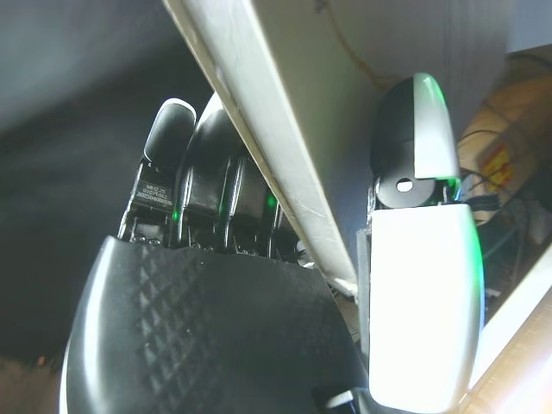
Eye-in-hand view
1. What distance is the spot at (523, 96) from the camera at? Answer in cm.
72.1
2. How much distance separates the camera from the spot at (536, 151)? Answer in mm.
721
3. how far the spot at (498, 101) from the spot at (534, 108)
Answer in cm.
8.2
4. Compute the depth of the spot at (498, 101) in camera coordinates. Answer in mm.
731
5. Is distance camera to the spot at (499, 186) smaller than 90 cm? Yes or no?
Yes
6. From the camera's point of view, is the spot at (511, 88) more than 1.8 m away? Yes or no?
No
